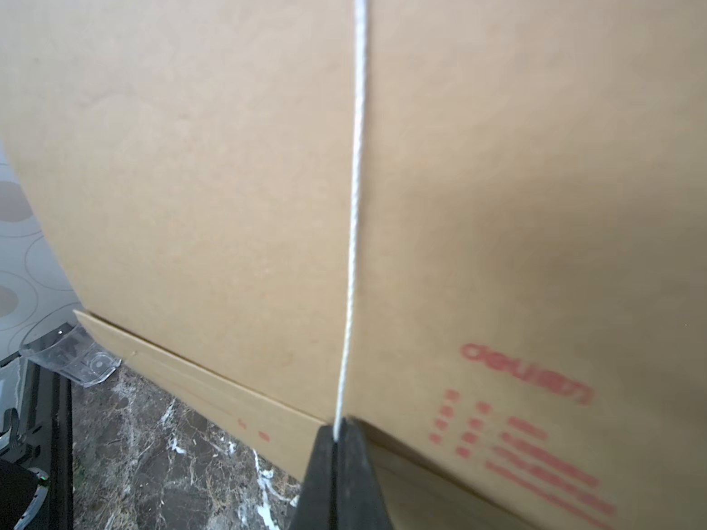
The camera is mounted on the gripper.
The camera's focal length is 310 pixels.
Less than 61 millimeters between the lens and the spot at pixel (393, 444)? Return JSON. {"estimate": false}
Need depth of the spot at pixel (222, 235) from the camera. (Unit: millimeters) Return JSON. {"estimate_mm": 84}
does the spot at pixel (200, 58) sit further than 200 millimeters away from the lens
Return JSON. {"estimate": false}
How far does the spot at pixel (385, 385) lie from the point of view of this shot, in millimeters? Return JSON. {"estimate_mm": 79}
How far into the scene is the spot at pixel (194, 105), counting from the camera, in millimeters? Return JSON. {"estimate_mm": 68}
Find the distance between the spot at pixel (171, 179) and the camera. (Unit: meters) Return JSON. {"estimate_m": 0.082}
